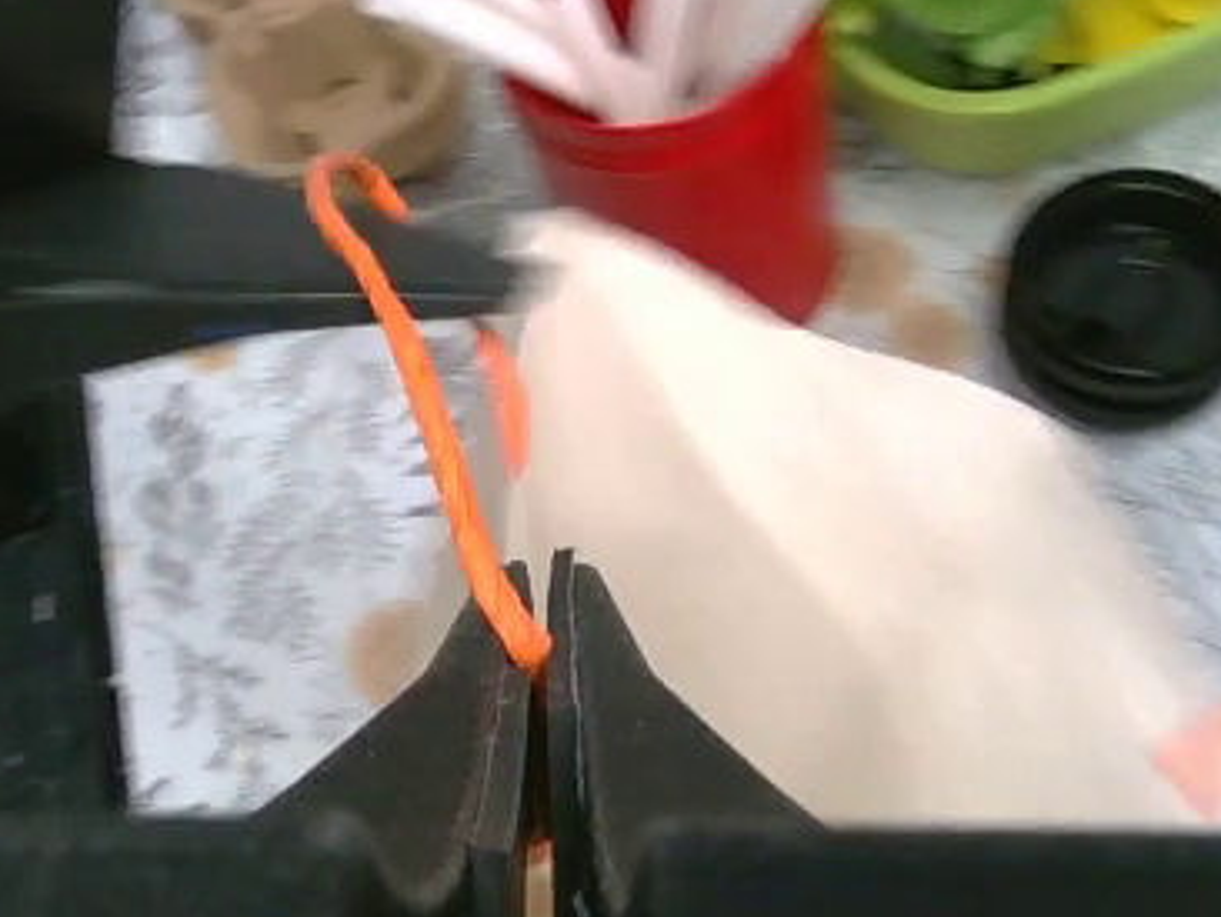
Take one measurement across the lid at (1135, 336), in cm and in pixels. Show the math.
Physical span ≈ 9.2 cm
Endpoints: (1135, 171), (1135, 428)
Apparent span = 428 - 171 = 257 px
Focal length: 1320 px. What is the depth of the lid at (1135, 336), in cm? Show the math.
Depth = focal length * physical span / apparent span = 1320 * 9.2 / 257 = 47.3 cm
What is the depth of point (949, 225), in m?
0.525
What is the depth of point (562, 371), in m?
0.219
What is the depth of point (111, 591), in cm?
54.8
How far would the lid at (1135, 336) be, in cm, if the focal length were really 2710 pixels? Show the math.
Depth = focal length * physical span / apparent span = 2710 * 9.2 / 257 = 97.0 cm
